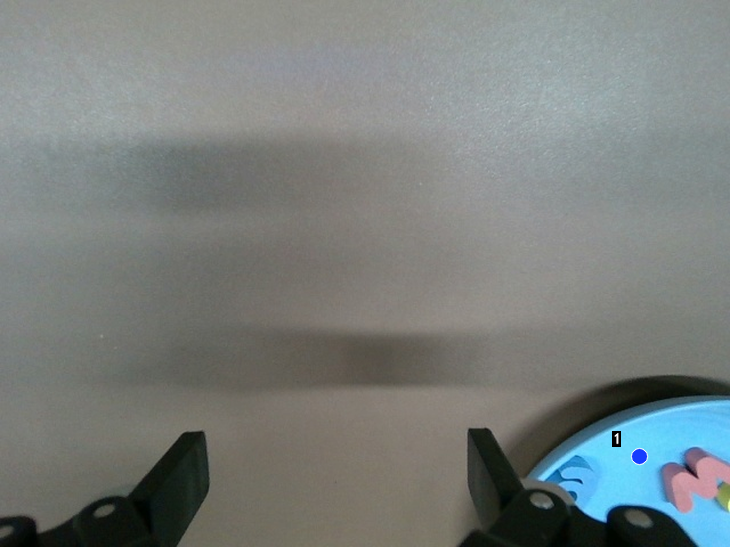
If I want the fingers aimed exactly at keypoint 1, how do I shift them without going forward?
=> right: 15.1 cm, down: 4.1 cm
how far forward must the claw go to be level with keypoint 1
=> 5.6 cm
